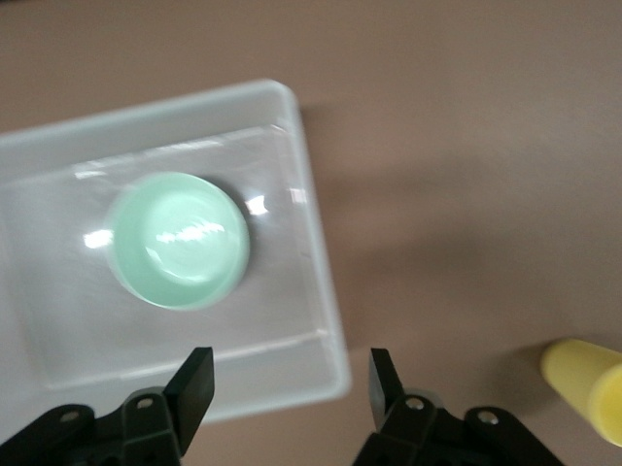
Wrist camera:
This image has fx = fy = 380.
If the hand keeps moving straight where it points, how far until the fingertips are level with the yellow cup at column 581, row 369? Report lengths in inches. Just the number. 7
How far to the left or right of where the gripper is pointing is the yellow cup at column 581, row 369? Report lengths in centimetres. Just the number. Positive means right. +25
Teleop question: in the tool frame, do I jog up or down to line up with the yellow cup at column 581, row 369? down
